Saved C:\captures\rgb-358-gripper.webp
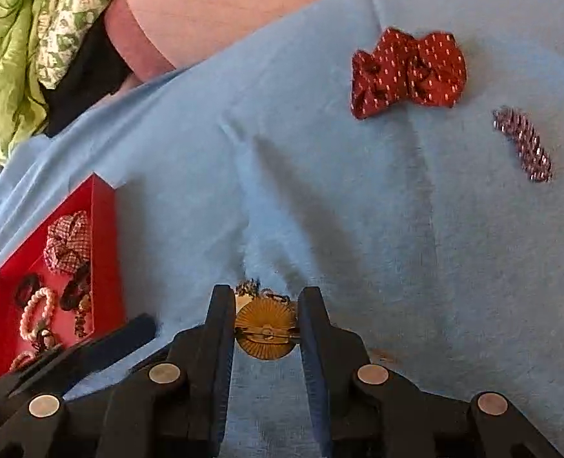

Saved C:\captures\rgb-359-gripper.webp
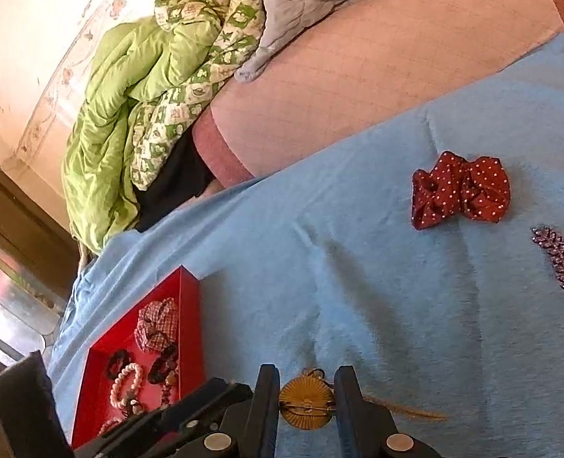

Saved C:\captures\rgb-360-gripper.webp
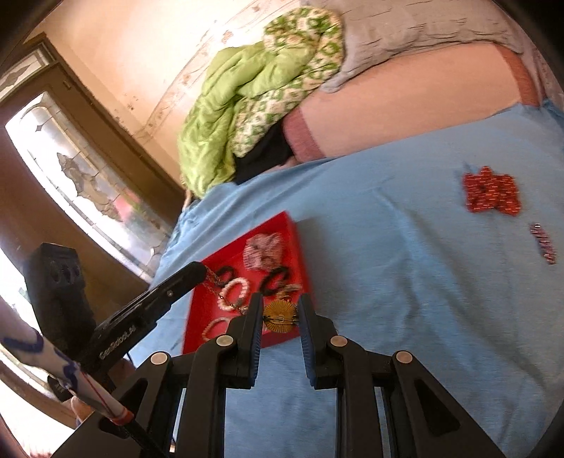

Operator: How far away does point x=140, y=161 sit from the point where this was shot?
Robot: 1017 mm
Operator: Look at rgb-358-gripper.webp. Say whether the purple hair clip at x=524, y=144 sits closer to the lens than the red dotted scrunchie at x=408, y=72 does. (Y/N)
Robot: Y
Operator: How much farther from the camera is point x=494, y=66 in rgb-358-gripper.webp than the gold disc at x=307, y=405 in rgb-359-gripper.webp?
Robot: 132 mm
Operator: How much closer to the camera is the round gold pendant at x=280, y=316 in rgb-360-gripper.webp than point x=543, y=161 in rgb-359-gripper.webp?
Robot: 127 mm
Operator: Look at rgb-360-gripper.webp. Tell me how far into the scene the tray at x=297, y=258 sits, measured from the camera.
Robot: 314 mm
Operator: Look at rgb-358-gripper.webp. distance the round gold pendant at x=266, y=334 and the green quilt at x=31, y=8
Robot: 827 mm
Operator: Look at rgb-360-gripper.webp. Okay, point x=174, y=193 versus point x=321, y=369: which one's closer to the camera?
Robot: point x=321, y=369
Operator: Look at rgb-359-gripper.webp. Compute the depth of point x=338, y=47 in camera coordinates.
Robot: 497 mm
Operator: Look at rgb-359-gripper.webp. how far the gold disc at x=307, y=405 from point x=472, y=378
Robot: 125 mm
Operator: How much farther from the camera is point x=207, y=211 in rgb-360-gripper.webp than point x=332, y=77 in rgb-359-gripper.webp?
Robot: 237 mm
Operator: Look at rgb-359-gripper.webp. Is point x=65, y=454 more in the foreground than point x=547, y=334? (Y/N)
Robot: Y
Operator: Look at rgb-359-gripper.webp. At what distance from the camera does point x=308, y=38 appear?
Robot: 515 mm
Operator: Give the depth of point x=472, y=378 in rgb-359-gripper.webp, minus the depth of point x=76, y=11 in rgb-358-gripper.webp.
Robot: -356 mm
